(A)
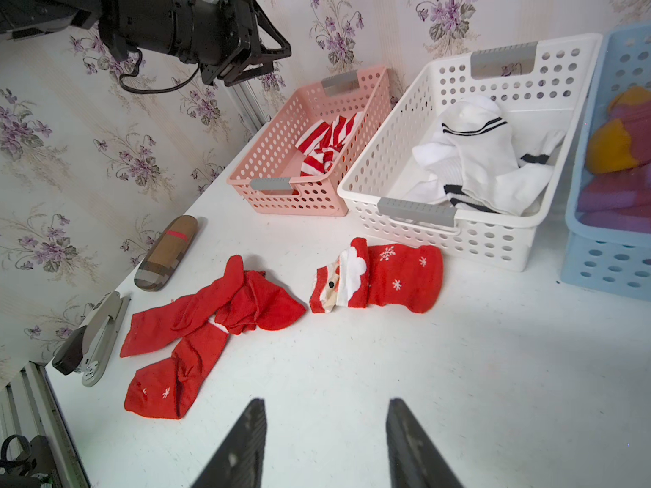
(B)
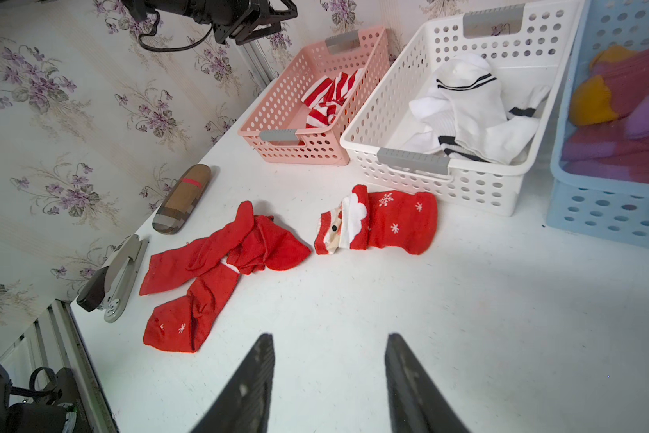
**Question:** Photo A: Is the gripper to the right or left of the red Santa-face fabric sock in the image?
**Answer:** Right

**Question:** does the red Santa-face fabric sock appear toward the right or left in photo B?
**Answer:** Left

